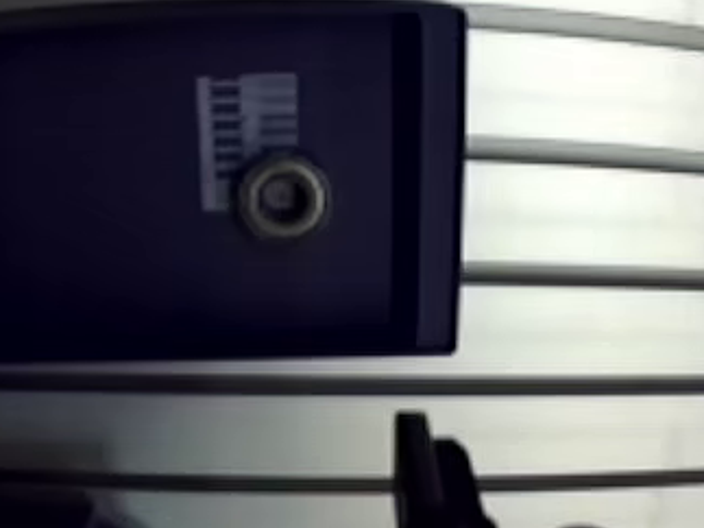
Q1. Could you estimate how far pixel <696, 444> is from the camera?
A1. 14.2 in.

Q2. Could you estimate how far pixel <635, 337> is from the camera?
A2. 13.4 in.

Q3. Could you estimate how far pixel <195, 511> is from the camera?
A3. 14.3 in.

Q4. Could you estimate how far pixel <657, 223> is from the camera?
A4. 12.7 in.

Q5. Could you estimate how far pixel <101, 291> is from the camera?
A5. 12.6 in.

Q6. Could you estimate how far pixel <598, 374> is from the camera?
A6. 13.6 in.

